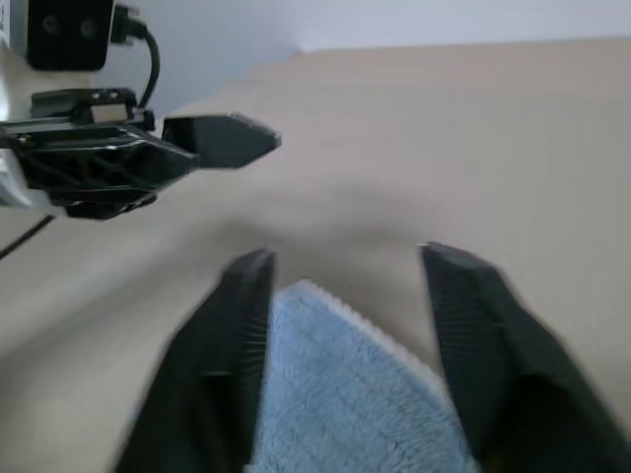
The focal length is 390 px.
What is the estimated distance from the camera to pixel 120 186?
0.160m

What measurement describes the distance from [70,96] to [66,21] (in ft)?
0.102

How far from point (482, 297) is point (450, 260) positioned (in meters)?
0.017

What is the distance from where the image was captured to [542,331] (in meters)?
0.066

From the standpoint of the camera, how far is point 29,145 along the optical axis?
15.5 cm

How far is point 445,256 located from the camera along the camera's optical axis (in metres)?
0.090

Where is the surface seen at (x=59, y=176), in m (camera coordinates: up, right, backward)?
(0.025, -0.106, -0.163)

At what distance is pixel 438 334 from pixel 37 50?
0.636 ft

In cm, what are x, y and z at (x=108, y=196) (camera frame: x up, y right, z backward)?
(1.7, -8.7, -16.8)

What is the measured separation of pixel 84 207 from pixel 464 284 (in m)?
0.170

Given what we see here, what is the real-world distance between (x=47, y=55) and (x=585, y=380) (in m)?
0.217

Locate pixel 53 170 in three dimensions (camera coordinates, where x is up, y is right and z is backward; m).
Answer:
(0.027, -0.107, -0.161)

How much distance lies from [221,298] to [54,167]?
5.15 inches

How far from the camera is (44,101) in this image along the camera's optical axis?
175 millimetres

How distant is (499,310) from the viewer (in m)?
0.068

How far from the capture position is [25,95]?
0.173 m

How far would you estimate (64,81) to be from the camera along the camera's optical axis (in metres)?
0.180

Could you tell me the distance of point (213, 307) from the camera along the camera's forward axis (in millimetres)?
72
